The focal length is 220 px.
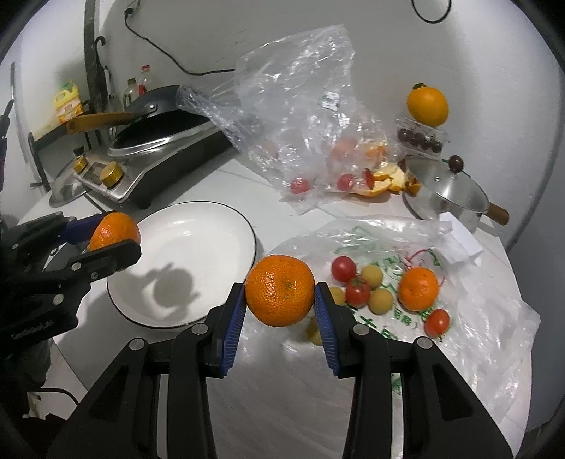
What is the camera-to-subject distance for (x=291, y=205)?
0.319 meters

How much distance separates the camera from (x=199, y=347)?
6.9cm

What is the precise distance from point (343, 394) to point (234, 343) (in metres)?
0.122

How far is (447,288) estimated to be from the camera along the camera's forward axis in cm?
17.5

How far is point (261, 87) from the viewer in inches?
9.95

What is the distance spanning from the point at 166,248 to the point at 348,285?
8.35 inches

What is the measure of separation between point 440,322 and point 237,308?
186mm

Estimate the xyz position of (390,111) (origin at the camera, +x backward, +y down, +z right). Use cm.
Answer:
(-44.4, -30.5, 28.6)

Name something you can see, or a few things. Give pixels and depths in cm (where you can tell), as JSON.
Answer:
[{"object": "flattened plastic bag", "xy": [477, 318]}, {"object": "lidded steel pot", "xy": [448, 194], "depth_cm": 23.3}, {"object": "plate", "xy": [198, 247], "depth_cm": 24.6}, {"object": "crumpled clear bag", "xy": [300, 113]}]

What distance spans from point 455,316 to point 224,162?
1.532 feet

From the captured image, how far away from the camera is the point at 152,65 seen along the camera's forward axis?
0.524m

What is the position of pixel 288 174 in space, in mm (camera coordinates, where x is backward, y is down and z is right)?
(-322, -85, 14)

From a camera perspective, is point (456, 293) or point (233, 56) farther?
point (233, 56)

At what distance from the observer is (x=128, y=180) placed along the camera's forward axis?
0.819ft

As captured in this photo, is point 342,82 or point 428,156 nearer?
point 342,82

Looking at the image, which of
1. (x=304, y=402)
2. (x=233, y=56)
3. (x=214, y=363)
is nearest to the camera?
(x=214, y=363)

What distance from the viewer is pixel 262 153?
348mm

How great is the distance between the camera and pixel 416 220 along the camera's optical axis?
0.192 meters
